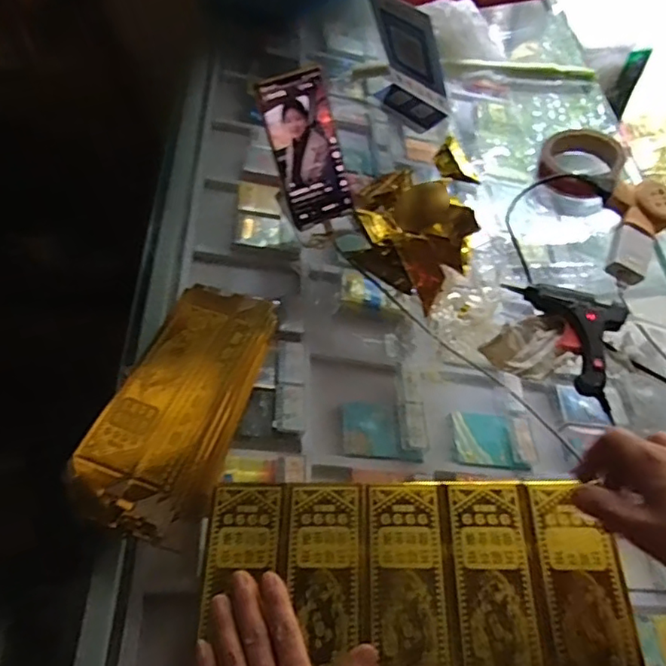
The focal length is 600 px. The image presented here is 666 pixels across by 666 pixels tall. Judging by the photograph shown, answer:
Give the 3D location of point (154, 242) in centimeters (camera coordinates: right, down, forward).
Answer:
(-21.7, -11.0, 73.1)

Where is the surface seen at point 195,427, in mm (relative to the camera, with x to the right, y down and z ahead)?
(-127, 87, 553)

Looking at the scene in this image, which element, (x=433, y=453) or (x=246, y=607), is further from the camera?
(x=433, y=453)

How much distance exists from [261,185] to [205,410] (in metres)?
0.381

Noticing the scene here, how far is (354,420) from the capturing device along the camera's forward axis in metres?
0.679

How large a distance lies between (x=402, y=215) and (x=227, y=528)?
1.331 feet

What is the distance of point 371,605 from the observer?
1.486 ft

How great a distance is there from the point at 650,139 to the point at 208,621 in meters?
1.652

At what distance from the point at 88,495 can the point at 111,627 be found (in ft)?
0.364

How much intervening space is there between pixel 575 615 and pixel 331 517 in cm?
19.4

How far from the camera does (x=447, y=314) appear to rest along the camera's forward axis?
639mm

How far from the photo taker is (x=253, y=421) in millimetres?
654

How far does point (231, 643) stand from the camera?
437mm

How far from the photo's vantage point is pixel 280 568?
0.472 metres

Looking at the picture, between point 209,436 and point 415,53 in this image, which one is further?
point 415,53

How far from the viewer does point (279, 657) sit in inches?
16.65

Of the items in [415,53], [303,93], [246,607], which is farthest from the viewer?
[415,53]

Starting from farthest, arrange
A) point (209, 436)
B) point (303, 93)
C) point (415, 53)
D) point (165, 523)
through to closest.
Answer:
point (415, 53)
point (303, 93)
point (209, 436)
point (165, 523)

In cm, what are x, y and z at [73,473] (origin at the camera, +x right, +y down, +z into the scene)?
(-23.0, 12.5, 53.3)

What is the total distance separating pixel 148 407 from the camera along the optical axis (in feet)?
1.848

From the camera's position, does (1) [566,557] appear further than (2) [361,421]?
No

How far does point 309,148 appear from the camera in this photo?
65.3 centimetres

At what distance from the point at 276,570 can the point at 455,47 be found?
0.753 metres
